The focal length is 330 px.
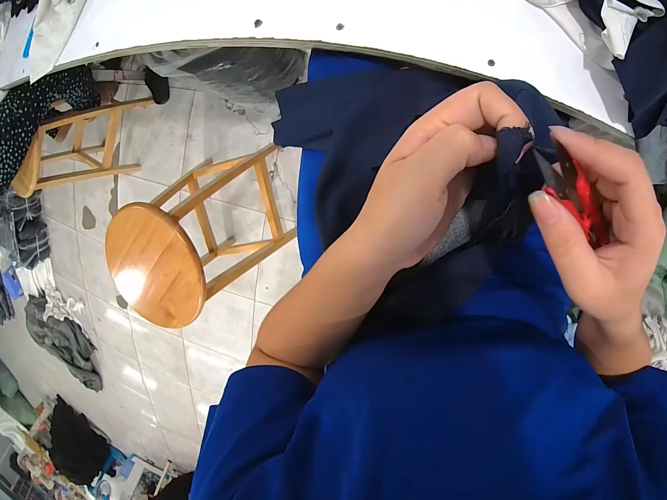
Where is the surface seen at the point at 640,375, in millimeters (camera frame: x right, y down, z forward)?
(301, 132, 201)

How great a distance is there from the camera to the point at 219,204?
3.849 feet

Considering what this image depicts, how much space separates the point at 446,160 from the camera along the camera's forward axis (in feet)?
0.45

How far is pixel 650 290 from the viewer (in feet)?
2.27

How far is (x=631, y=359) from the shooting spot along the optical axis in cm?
19.5

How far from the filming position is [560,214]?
12.9cm

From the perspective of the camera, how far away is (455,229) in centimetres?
25.2

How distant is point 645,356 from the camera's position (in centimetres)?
20.0

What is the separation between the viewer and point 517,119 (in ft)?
0.41

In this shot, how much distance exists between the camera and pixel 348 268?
20.4cm

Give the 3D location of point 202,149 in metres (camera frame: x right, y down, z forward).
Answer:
(-0.497, -0.363, 1.105)

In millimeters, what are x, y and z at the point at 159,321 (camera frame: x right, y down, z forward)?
(-397, 154, 646)
